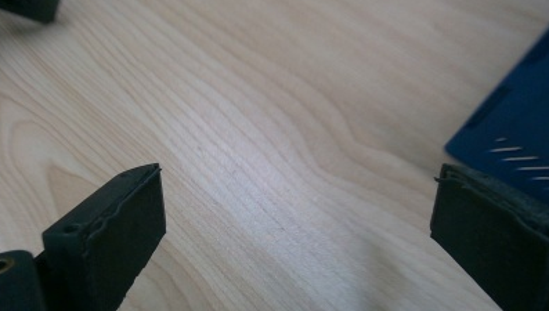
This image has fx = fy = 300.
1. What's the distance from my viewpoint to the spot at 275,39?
Roughly 19.7 cm.
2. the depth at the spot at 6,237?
Roughly 13.5 cm.
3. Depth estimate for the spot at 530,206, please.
Roughly 6.6 cm.
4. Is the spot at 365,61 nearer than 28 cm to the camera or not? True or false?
True.
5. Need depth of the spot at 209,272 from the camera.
Roughly 12.5 cm.
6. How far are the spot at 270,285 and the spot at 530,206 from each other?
Roughly 9.1 cm.
